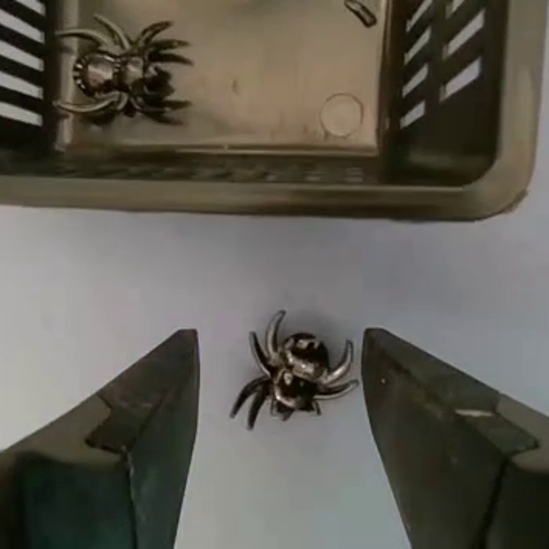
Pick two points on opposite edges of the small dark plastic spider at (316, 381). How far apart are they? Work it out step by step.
True span ≈ 2.3 cm
Edge pixels: (261, 368), (349, 390)
Span in pixels = √((349 − 261)² + (390 − 368)²) = 91 px
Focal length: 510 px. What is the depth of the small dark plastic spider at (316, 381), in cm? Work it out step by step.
Distance = focal length × true span / span in pixels = 510 × 2.3 / 91 = 12.9 cm
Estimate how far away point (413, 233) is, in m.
0.120
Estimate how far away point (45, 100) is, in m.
0.129
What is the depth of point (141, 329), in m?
0.138
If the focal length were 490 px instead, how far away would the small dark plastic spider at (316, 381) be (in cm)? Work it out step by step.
Distance = focal length × true span / span in pixels = 490 × 2.3 / 91 = 12.4 cm
